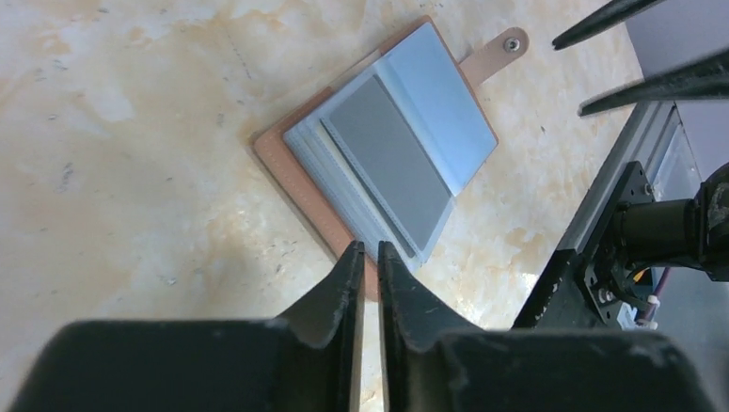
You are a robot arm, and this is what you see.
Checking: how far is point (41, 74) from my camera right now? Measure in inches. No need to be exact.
That's 6 inches.
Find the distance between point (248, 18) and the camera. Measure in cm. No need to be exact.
That's 19 centimeters.
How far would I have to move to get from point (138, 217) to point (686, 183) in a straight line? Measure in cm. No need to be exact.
My estimate is 68 centimeters.
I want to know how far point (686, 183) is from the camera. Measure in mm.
Point (686, 183) sits about 564 millimeters away.
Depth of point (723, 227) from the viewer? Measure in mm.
It's roughly 312 millimeters from the lens.
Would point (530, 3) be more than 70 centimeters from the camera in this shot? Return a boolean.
False
